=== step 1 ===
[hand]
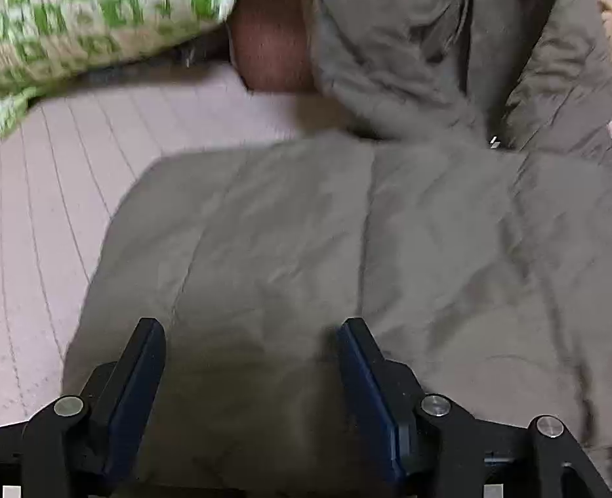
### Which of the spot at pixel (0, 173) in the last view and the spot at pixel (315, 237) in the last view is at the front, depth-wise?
The spot at pixel (315, 237) in the last view.

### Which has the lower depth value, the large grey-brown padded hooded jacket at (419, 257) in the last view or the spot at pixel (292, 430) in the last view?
The spot at pixel (292, 430) in the last view.

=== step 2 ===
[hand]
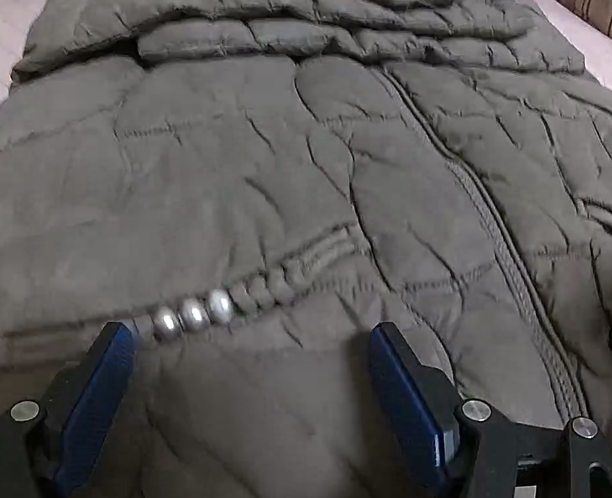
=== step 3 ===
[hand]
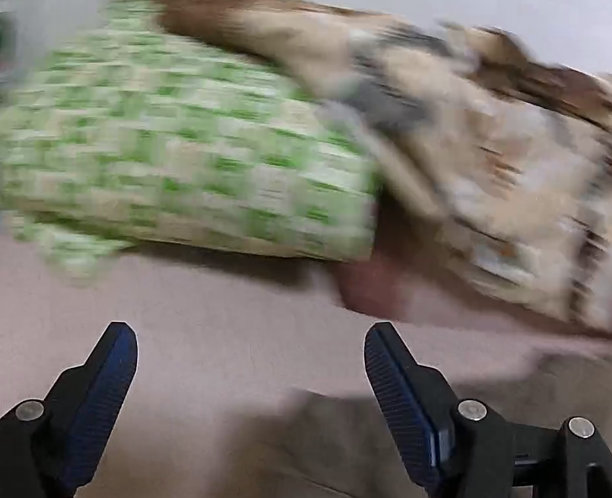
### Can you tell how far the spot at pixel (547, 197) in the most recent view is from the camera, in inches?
16.8 inches.

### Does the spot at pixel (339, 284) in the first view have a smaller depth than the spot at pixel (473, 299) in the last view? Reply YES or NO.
YES.

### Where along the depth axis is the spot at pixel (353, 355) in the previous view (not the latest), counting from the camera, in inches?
4.6 inches.

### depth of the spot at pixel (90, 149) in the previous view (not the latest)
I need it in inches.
6.3 inches.

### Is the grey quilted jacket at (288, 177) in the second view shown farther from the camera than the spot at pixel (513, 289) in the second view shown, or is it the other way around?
The grey quilted jacket at (288, 177) in the second view shown.

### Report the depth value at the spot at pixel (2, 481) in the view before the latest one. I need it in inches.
1.9 inches.

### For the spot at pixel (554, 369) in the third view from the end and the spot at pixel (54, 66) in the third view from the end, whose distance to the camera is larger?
The spot at pixel (54, 66) in the third view from the end.

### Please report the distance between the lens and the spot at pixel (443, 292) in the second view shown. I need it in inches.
5.2 inches.

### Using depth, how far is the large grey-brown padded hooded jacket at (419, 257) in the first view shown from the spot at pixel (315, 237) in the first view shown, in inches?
1.6 inches.

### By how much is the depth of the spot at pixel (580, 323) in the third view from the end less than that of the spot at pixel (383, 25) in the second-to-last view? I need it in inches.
5.1 inches.

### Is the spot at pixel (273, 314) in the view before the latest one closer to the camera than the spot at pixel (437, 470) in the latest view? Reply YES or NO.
NO.

